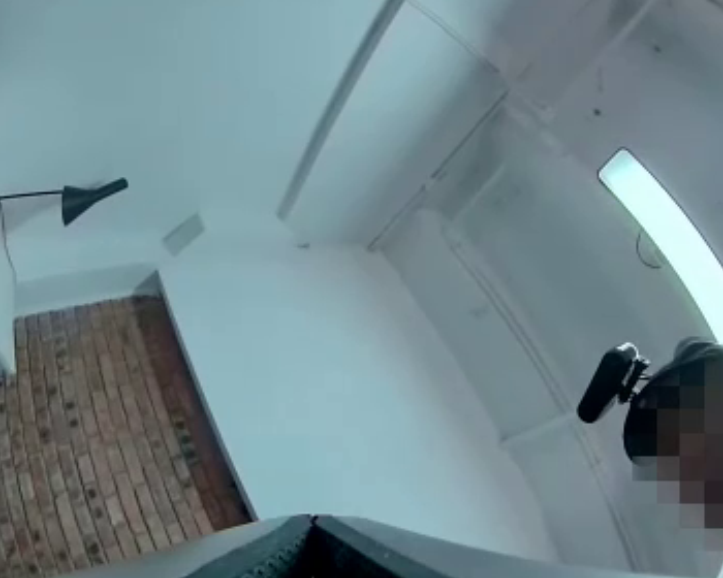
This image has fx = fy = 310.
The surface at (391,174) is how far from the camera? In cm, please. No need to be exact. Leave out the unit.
185

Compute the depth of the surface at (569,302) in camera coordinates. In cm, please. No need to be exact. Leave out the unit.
166

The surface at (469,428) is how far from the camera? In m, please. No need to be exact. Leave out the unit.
1.69

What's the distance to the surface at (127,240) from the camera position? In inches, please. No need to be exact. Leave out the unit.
47

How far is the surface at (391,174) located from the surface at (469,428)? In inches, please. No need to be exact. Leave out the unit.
61

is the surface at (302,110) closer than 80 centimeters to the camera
nope

